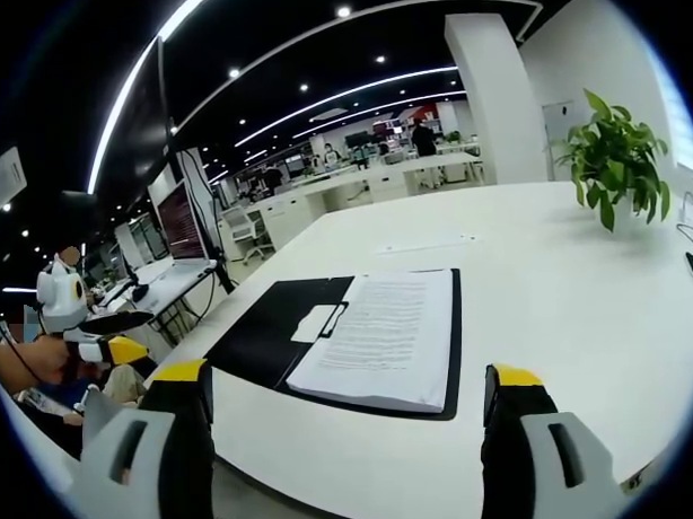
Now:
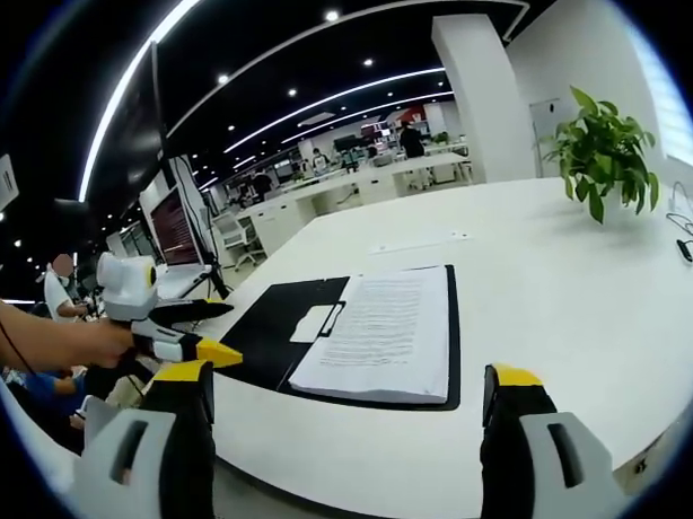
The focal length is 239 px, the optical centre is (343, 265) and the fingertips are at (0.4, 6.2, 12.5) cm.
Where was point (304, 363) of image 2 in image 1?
[303, 364]
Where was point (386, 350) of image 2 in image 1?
[386, 354]
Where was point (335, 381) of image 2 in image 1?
[333, 384]
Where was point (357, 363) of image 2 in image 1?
[356, 367]
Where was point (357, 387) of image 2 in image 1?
[354, 391]
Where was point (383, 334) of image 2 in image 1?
[384, 338]
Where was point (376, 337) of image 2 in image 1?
[377, 341]
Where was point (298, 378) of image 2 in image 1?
[296, 379]
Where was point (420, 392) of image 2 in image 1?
[416, 401]
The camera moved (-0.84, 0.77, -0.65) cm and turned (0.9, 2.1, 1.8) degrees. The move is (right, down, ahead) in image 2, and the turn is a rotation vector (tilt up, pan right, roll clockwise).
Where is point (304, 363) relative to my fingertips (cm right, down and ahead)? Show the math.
Same point in image 1: (303, 364)
Lens distortion: small
Without the rotation = (303, 364) rotated by (-0.9, -2.1, -1.8) degrees = (297, 370)
Parallax in x = 297 - 304 = -7 px, too small to triangulate
Estimated depth ≈ 33.6 cm
Right of the camera ≈ -5.9 cm
Down from the camera ≈ 14.9 cm
Offset = (right, down, depth) - fingertips = (-5.9, 14.9, 33.6) - (0.4, 6.2, 12.5) = (-6.3, 8.7, 21.1) cm
If I closed now, would that point be between the fingertips? no
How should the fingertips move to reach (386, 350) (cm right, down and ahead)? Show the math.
Same point in image 1: (386, 354)
Lens distortion: small
Without the rotation = (386, 354) rotated by (-0.9, -2.1, -1.8) degrees = (380, 356)
Parallax in x = 380 - 386 = -6 px, too small to triangulate
Estimated depth ≈ 31.3 cm
Right of the camera ≈ 6.0 cm
Down from the camera ≈ 11.8 cm
Offset = (right, down, depth) - fingertips = (6.0, 11.8, 31.3) - (0.4, 6.2, 12.5) = (5.6, 5.6, 18.8) cm
If I closed now, would that point be between the fingertips? no
